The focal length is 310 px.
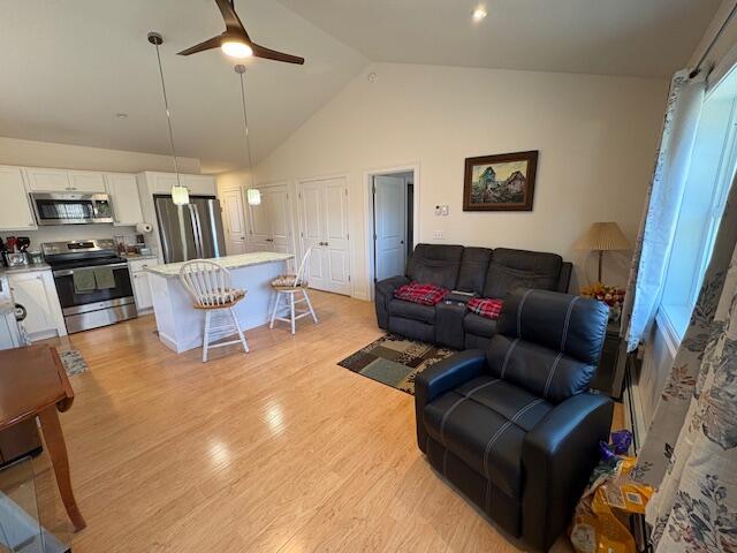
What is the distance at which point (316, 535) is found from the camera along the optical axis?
4.72 feet

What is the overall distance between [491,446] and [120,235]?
5.63 m

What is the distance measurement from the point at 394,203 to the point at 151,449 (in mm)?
4353

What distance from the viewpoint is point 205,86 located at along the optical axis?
12.3ft

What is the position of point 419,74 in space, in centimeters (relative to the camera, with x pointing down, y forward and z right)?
(-248, 376, 63)

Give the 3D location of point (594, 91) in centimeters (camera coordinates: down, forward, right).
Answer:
(-168, 278, 205)

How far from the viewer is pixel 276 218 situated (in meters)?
6.09

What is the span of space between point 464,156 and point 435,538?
140 inches

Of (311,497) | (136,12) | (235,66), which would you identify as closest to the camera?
(311,497)

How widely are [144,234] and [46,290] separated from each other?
1.46 metres

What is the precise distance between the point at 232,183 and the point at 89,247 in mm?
3122

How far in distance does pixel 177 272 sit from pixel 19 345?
45.8 inches

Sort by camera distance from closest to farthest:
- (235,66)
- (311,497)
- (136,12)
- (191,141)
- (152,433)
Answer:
(311,497)
(152,433)
(136,12)
(235,66)
(191,141)

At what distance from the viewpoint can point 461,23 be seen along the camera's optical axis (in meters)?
2.45

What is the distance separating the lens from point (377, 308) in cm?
367

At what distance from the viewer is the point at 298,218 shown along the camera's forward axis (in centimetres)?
569

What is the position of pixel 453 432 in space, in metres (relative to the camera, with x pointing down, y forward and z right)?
(0.75, 1.46, 0.40)

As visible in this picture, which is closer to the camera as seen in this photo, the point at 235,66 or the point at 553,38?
the point at 553,38

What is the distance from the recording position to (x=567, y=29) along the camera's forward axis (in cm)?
209

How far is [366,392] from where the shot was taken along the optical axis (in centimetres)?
251

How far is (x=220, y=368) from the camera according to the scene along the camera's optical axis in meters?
2.96

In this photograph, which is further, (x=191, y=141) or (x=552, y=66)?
(x=191, y=141)
